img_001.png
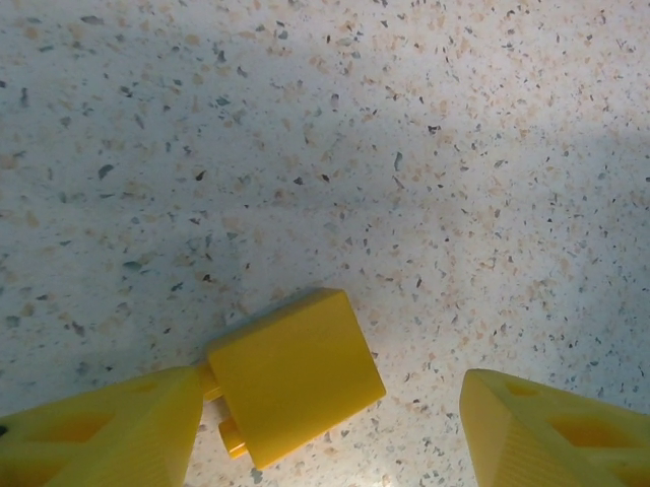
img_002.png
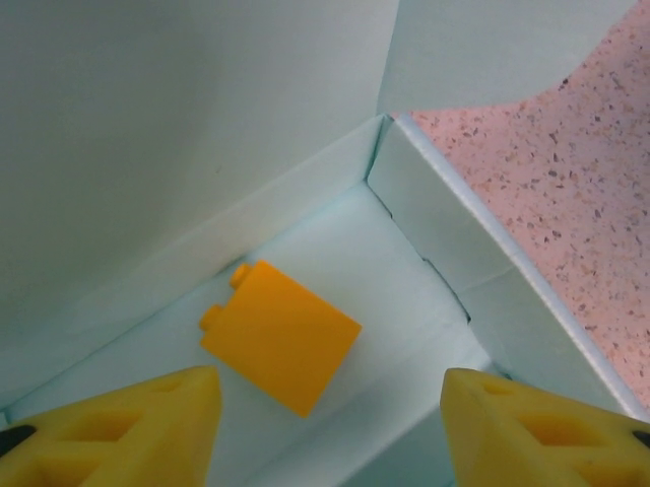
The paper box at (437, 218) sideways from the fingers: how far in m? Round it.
right 0.03
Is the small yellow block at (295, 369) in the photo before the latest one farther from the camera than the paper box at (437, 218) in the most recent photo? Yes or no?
No
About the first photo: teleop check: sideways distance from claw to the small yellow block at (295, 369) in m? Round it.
left 0.01
